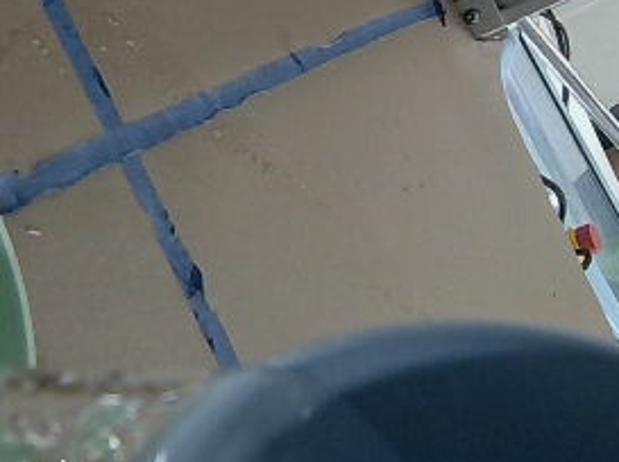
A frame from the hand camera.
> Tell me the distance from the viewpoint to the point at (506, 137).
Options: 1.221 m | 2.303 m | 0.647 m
0.647 m
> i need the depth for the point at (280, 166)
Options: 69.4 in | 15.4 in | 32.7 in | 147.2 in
15.4 in
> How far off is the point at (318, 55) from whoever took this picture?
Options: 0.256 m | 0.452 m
0.452 m
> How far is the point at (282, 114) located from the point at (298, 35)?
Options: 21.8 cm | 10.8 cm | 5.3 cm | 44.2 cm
5.3 cm
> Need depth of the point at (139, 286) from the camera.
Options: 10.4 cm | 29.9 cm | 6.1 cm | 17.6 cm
29.9 cm
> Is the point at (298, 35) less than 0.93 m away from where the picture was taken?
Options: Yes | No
Yes
